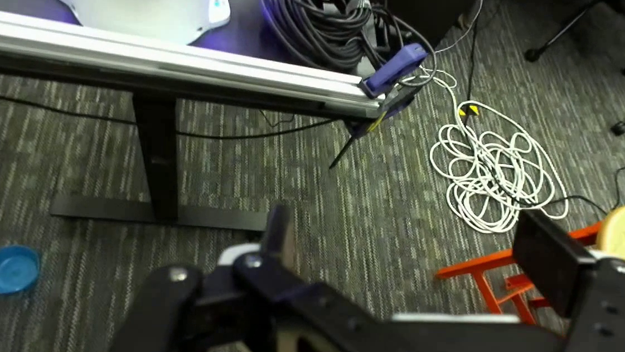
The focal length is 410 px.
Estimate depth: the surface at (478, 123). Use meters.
1.85 metres
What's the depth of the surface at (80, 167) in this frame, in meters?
1.28 metres
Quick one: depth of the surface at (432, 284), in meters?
1.43 metres
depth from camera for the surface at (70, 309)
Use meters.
1.11 metres
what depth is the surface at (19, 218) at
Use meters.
1.17 metres
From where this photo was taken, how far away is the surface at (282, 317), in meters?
0.09 metres
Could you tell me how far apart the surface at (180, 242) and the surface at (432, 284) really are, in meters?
0.86 metres
